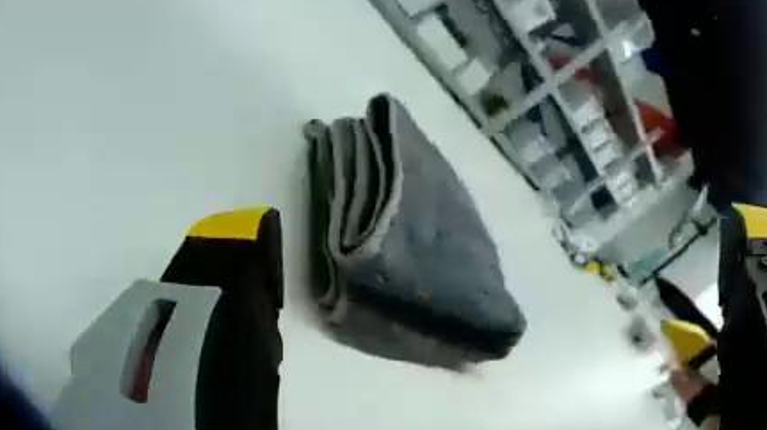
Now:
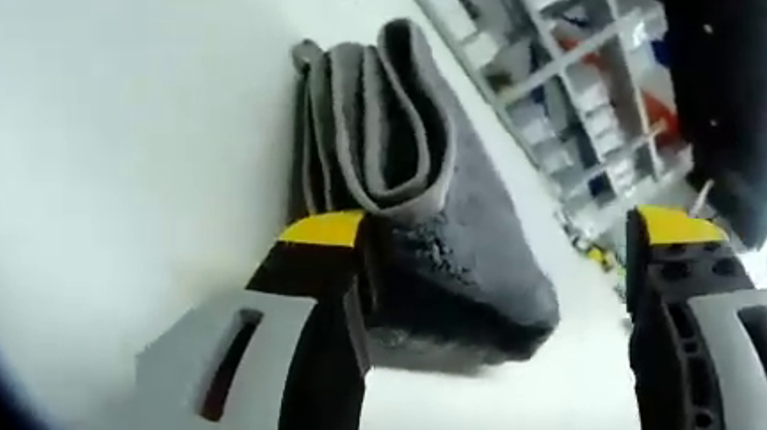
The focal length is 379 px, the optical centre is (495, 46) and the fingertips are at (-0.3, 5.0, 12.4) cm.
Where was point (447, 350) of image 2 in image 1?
[430, 349]
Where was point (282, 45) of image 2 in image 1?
[290, 119]
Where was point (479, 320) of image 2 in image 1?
[447, 325]
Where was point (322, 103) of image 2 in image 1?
[328, 174]
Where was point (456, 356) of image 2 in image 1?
[440, 353]
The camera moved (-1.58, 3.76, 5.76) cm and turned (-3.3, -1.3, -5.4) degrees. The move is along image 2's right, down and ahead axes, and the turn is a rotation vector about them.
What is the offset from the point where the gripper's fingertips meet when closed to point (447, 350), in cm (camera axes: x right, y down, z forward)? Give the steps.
In image 1: (430, 349)
Lens distortion: too large to triangulate
Depth ≈ 13.5 cm
Right of the camera ≈ -2.3 cm
Down from the camera ≈ 14.4 cm
Offset = (right, down, depth) − fingertips = (-2.3, 14.4, 13.5) − (-0.3, 5.0, 12.4) = (-2.0, 9.4, 1.1) cm
If I closed now, would that point be between the fingertips? no
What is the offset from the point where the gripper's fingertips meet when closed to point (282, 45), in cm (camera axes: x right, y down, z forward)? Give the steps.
In image 1: (290, 119)
Lens distortion: too large to triangulate
Depth ≈ 21.0 cm
Right of the camera ≈ -13.4 cm
Down from the camera ≈ -0.1 cm
Offset = (right, down, depth) − fingertips = (-13.4, -0.1, 21.0) − (-0.3, 5.0, 12.4) = (-13.1, -5.1, 8.6) cm
If I closed now, would that point be between the fingertips? no
